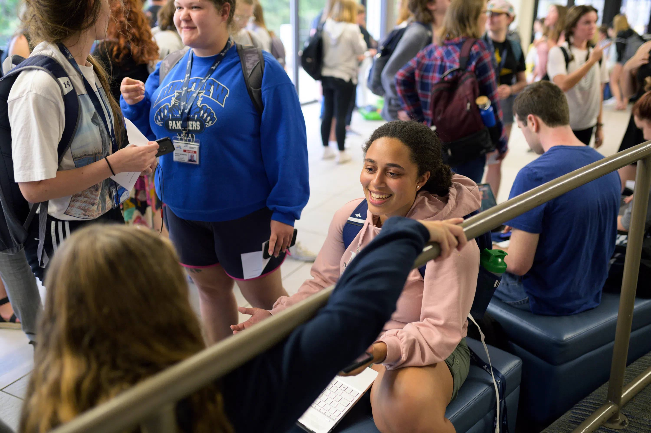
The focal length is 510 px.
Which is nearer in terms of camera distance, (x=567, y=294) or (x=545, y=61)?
(x=567, y=294)

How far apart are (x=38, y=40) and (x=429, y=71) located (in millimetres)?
1961

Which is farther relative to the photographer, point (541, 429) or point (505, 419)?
point (541, 429)

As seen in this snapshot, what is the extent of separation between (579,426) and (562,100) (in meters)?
1.28

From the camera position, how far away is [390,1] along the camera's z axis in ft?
28.0

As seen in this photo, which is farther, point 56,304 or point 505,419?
point 505,419

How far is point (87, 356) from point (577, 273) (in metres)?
1.69

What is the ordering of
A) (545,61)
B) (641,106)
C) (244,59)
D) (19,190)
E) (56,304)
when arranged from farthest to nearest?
(545,61)
(641,106)
(244,59)
(19,190)
(56,304)

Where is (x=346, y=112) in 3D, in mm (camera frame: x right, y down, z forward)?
(211, -1072, 5270)

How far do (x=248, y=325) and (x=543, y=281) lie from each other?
1.16 m

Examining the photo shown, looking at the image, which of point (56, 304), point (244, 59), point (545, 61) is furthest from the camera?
point (545, 61)

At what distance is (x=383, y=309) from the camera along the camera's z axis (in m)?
0.75

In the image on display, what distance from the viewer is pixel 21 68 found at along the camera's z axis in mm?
1304

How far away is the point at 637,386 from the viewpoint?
1735 mm

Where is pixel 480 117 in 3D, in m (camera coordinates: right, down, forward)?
(0.82, -0.53, 2.71)

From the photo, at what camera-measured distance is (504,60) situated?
12.1 ft

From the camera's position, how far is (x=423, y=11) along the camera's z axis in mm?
3238

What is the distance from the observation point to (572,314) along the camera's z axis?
1.89m

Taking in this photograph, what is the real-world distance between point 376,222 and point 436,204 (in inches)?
7.8

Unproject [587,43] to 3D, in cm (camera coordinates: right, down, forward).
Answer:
(191, -126, 373)

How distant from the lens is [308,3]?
7.50 m

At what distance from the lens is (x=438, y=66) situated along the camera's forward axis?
274 cm

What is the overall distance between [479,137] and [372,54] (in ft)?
13.1
